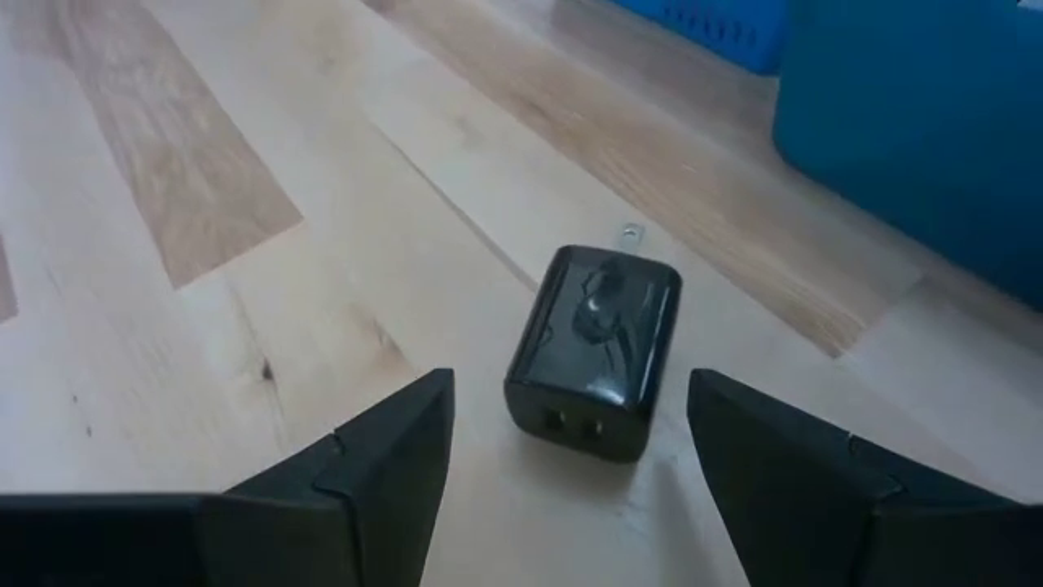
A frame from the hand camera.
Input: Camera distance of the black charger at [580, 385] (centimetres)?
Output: 10.6 cm.
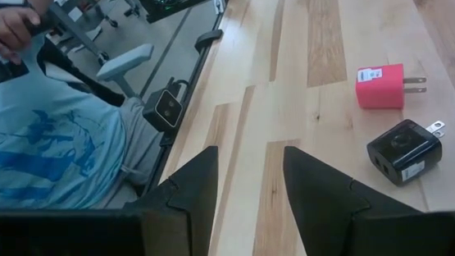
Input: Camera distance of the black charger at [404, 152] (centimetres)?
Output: 19.3 cm.
